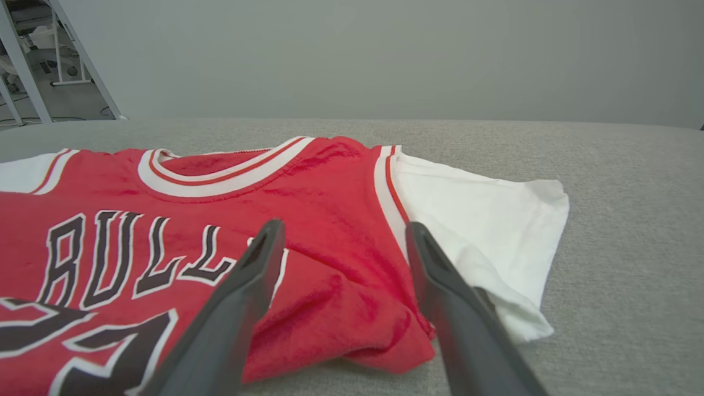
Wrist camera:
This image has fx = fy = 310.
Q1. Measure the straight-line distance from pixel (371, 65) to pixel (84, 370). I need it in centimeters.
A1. 51.6 cm.

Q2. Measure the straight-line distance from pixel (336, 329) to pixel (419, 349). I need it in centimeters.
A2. 3.6 cm.

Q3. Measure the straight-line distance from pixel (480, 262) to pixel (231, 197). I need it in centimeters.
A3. 17.1 cm.

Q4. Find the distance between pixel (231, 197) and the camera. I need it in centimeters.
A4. 22.0 cm.

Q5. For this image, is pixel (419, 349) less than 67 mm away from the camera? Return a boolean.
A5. False

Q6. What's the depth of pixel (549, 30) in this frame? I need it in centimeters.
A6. 42.3 cm.

